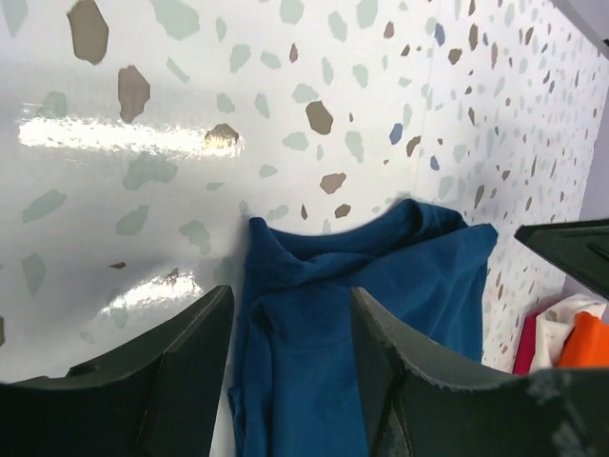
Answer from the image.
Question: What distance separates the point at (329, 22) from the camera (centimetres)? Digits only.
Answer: 19.5

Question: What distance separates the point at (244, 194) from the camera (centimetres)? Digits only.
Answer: 18.2

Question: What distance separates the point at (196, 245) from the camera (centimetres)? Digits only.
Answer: 17.1

